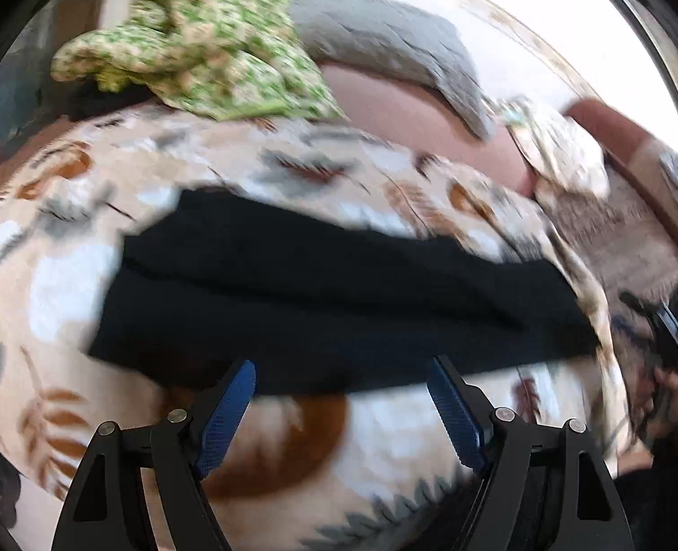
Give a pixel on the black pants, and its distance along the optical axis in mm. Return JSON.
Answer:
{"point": [328, 303], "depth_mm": 193}
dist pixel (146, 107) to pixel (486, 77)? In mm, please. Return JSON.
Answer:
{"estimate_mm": 1013}
